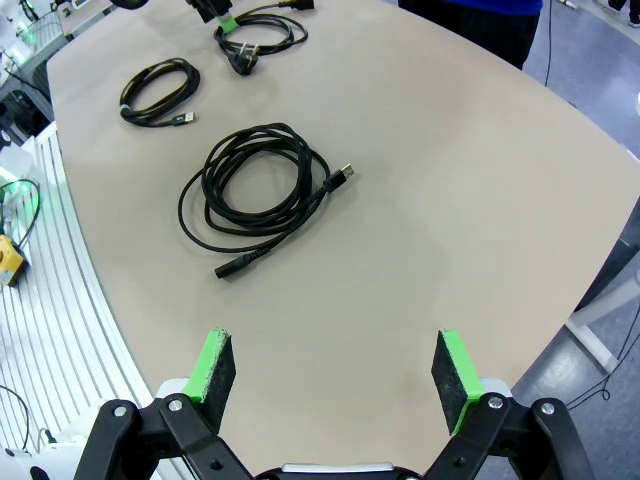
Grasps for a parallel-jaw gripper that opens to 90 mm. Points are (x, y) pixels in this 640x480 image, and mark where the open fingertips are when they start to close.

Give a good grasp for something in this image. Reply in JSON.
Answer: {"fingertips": [[197, 224], [237, 200]]}

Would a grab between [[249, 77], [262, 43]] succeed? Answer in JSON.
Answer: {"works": true}

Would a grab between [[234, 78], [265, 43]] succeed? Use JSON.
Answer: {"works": true}

